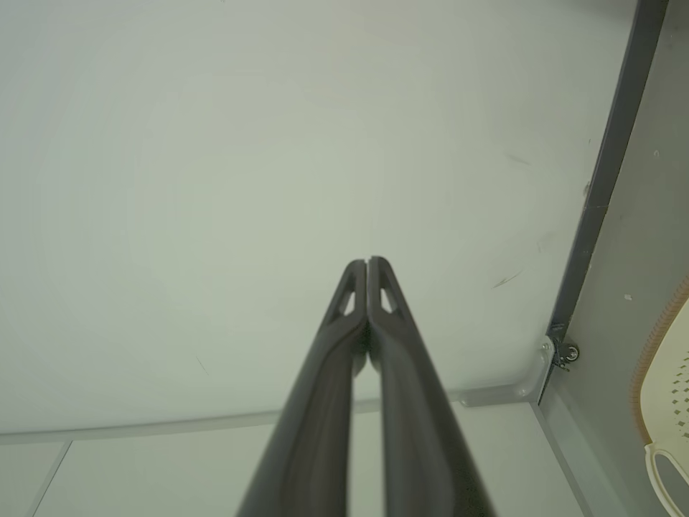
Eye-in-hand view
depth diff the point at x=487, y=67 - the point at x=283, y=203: -10.2 cm
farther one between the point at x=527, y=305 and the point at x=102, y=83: the point at x=527, y=305
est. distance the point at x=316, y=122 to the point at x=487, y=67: 24.6 cm
